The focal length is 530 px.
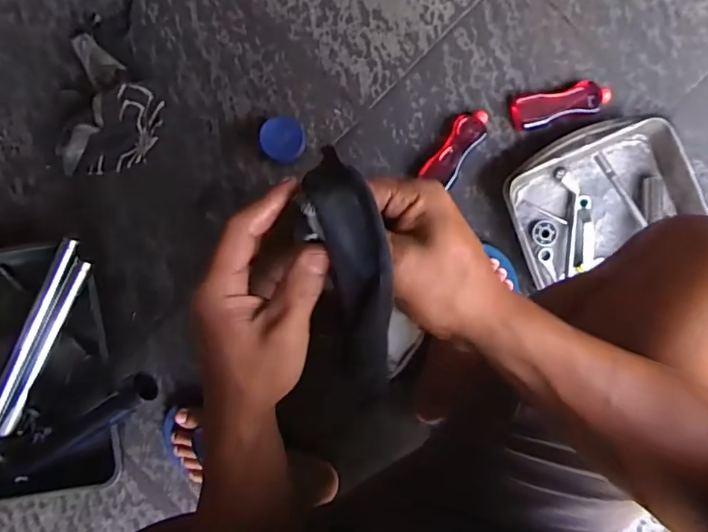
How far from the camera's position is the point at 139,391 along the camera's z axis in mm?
670

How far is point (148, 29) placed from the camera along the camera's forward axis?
2.458ft

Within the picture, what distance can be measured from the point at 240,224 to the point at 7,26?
0.710 m

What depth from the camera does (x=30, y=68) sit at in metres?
0.762

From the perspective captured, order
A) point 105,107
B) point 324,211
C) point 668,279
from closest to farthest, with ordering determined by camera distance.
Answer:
point 324,211
point 668,279
point 105,107

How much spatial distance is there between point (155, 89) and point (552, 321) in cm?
66.1

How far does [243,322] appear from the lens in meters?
0.306

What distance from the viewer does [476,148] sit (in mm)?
745

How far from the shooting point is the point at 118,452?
2.484 feet

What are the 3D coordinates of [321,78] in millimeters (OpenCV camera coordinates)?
(-46, -267, 752)

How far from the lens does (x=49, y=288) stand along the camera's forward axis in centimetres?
72.4

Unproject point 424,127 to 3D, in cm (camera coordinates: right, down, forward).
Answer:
(10.0, -19.7, 74.7)

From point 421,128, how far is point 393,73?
0.088 meters

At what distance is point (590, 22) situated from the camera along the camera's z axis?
0.733 metres

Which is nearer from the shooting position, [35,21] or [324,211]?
[324,211]

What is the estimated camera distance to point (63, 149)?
73.0cm

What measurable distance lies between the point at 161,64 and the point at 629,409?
2.389 ft

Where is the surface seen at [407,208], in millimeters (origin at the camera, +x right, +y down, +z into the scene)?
(30, -33, 300)

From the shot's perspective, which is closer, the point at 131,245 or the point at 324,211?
the point at 324,211

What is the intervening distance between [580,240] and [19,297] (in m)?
0.808

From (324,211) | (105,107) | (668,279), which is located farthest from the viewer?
(105,107)

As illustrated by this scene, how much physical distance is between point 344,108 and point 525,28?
0.908 ft

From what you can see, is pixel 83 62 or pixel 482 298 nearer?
pixel 482 298
